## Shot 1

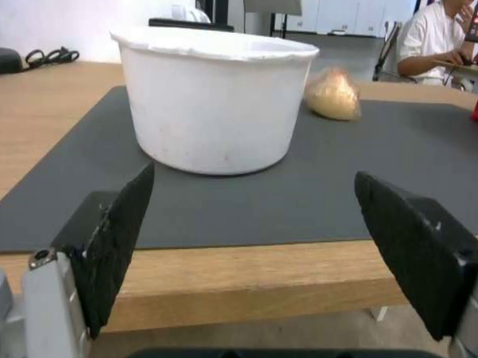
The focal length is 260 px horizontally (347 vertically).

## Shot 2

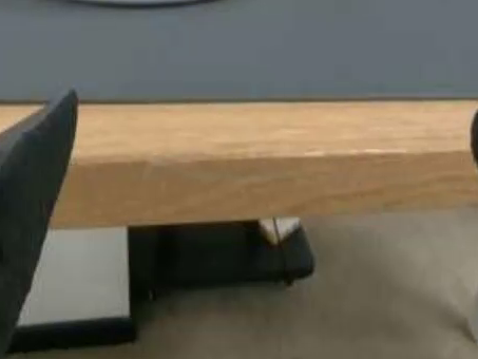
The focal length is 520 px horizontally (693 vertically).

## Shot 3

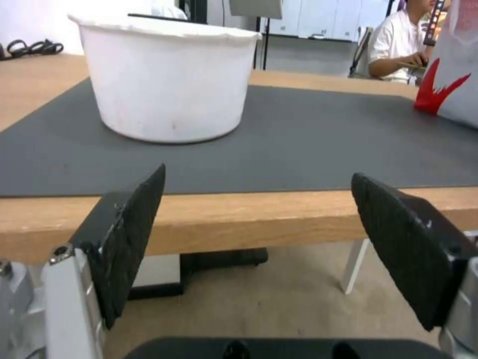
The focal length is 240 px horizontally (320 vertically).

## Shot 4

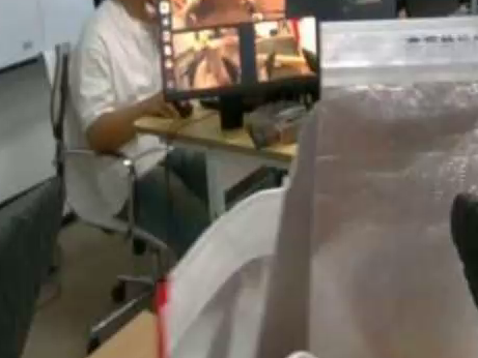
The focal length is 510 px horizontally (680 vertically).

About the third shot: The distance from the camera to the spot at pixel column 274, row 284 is 121.0 centimeters.
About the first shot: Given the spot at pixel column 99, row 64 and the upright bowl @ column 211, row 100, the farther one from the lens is the spot at pixel column 99, row 64.
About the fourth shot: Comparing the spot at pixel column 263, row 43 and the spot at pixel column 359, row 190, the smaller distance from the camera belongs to the spot at pixel column 359, row 190.
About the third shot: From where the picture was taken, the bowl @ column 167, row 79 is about 25.1 centimeters away.
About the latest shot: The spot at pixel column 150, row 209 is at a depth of 187.1 centimeters.
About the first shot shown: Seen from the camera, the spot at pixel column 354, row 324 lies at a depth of 113.9 centimeters.
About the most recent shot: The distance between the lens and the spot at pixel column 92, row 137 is 181.3 centimeters.
